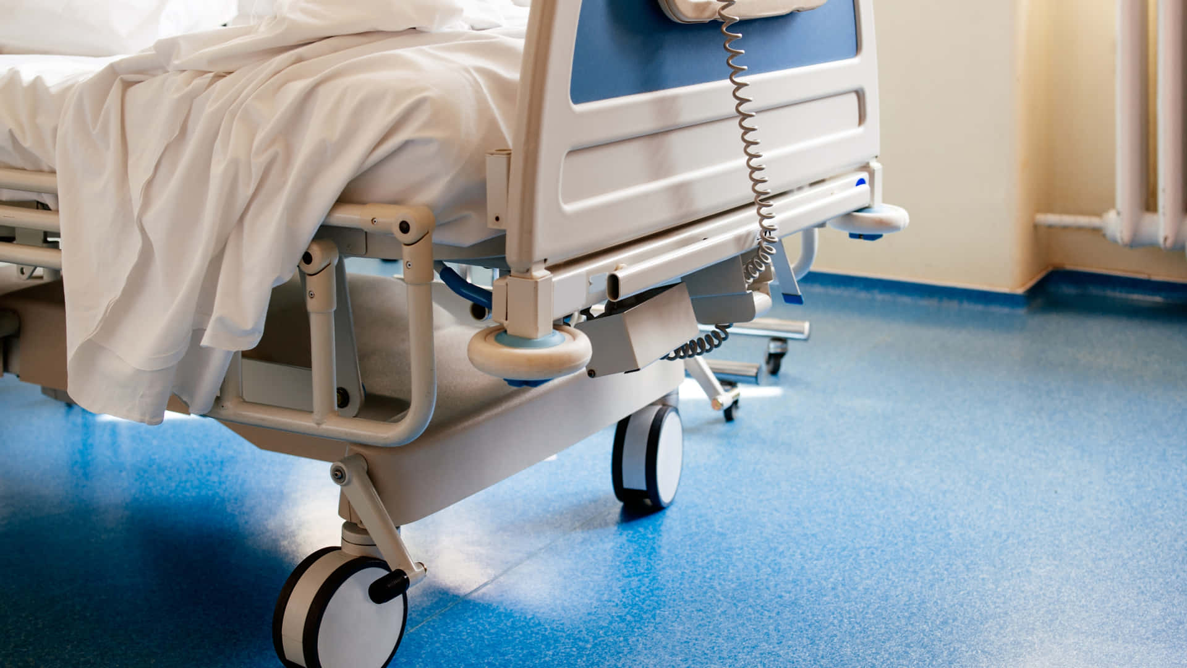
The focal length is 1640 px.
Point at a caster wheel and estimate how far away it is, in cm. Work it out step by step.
Pixel: (648, 456)
Opposite edges: (640, 504), (656, 406)
Apparent size = √((656 - 640)² + (504 - 406)²) = 99 px
Real size ≈ 14.0 cm
Distance from the camera = focal length × real size / apparent size = 1640 × 14.0 / 99 = 231.9 cm
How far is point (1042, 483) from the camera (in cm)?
241.4
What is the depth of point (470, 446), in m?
1.870
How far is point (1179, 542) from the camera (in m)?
2.197
